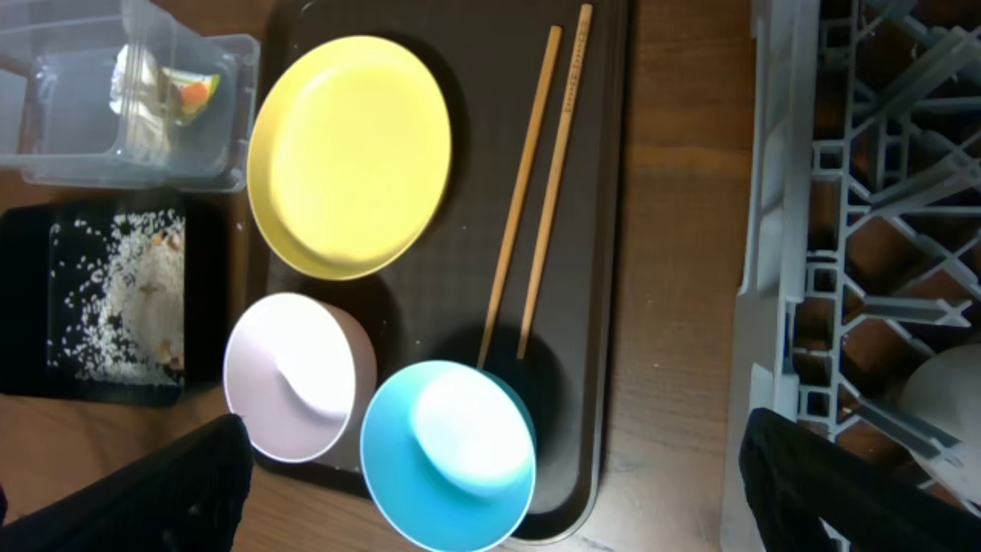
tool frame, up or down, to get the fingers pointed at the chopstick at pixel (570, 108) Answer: Up
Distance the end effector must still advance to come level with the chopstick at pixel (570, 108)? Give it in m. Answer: Around 0.269 m
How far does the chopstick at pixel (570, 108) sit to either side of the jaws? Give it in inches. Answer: Right 2.1 in
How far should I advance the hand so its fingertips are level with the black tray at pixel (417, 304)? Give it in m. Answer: Around 0.252 m
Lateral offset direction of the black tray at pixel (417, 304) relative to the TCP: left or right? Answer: Left
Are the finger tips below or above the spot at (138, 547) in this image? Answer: Above
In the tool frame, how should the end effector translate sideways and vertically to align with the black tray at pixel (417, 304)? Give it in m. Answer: Left 0.052 m, then down 0.101 m
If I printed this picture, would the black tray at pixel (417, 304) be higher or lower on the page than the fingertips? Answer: Higher
